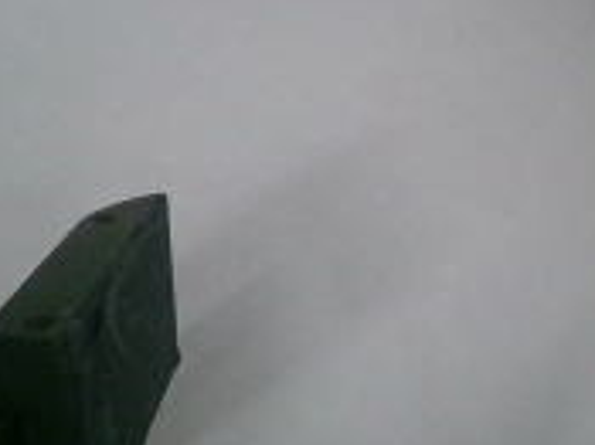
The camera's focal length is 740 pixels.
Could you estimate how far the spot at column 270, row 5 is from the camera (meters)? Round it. Approximately 0.17 meters
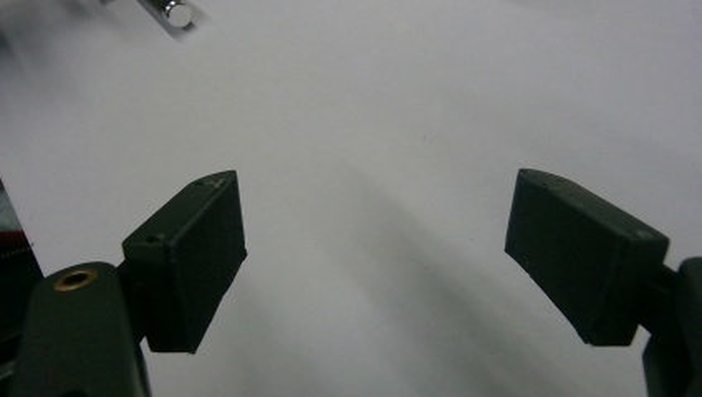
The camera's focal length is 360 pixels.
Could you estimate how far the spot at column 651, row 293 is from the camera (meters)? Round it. Approximately 0.07 meters
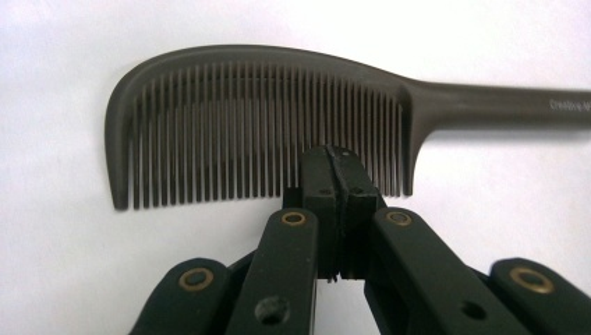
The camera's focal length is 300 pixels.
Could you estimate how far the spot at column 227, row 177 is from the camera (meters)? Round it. Approximately 0.10 meters
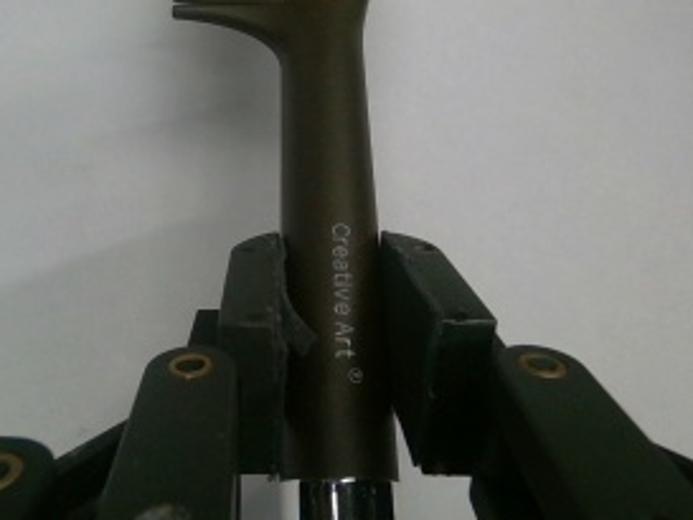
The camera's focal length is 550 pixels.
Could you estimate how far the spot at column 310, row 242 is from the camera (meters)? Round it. Approximately 0.09 meters
